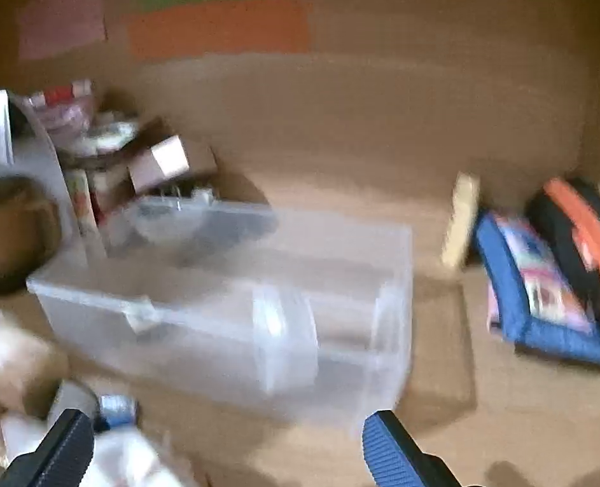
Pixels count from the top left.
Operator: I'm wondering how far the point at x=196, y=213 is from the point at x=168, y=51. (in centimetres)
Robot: approx 21 centimetres
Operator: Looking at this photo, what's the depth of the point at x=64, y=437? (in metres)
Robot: 0.07 metres, roughly.
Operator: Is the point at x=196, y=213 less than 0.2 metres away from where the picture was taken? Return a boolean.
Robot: false
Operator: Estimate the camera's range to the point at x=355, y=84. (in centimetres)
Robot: I'd estimate 39 centimetres.
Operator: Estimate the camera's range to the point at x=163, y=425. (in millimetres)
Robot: The point at x=163, y=425 sits about 221 millimetres away.
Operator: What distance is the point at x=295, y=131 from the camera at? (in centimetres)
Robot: 42 centimetres, roughly.
